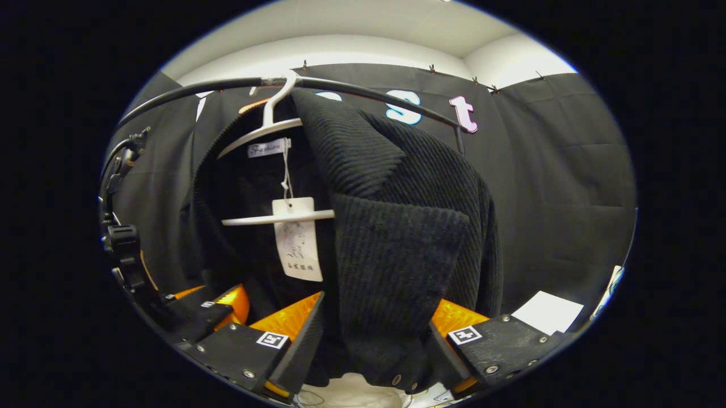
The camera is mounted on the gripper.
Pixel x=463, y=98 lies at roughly 81.4cm from the camera.
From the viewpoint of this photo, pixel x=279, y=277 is 19.0cm away.
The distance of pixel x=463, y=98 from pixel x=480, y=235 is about 118.2cm.
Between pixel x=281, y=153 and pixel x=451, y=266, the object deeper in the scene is pixel x=281, y=153.
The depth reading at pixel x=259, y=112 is 15.0cm.
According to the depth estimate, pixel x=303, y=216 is 16.3cm from the camera.
